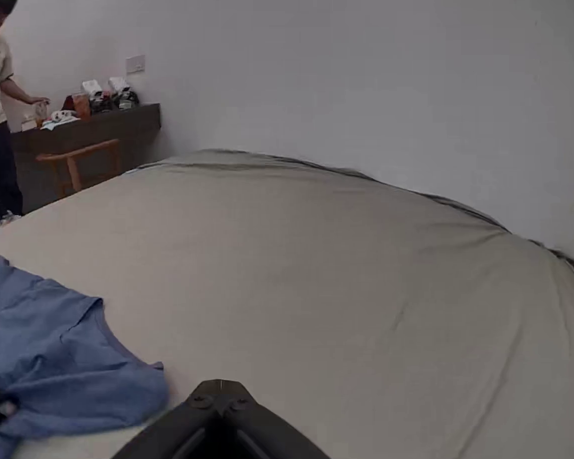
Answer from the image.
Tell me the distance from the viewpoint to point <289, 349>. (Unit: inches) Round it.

about 13 in

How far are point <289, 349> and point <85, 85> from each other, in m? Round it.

about 1.56 m

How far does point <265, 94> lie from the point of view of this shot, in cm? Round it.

about 110 cm

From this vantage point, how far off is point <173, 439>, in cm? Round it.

about 6 cm

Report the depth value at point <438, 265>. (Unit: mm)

about 567 mm

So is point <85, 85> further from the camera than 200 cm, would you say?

nope

